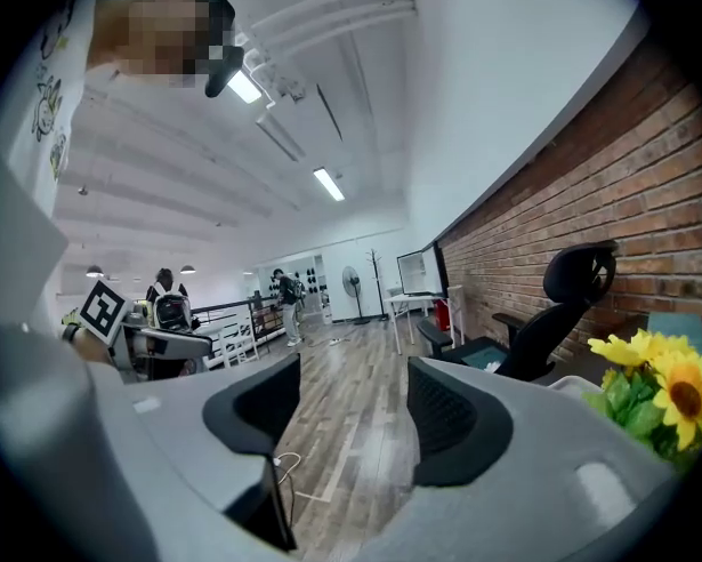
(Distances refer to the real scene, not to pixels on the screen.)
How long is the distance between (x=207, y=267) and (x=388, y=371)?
4.637 m

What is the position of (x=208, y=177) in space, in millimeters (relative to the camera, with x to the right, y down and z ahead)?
(-2583, -1844, 2300)

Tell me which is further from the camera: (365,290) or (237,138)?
(365,290)

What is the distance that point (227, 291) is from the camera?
389.7cm

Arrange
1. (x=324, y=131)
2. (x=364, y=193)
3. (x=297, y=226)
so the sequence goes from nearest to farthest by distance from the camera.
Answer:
(x=324, y=131) < (x=364, y=193) < (x=297, y=226)

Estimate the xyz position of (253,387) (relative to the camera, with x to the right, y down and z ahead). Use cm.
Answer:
(-3.9, 4.3, 5.8)

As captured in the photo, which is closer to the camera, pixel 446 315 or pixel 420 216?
pixel 446 315

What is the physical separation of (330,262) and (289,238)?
1.407m

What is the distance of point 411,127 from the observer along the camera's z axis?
1613 mm

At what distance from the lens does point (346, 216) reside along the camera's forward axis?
4.107 m

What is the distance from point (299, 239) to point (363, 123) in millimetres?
3239

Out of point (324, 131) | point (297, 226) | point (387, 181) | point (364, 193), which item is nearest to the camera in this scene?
point (324, 131)

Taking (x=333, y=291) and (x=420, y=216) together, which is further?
(x=333, y=291)

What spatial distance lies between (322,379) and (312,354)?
0.821 metres

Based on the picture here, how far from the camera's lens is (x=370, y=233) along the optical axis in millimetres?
3953

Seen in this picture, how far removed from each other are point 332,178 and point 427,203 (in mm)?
1614

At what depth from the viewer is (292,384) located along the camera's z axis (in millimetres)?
85

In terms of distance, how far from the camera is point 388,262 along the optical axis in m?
3.836

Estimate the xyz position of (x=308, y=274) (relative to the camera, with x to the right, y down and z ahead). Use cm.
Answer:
(-113.1, -16.6, 455.8)

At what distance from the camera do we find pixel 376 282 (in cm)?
392.1

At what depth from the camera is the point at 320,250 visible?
437.9cm

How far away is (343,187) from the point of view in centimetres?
345.0

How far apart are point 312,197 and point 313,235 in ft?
3.278
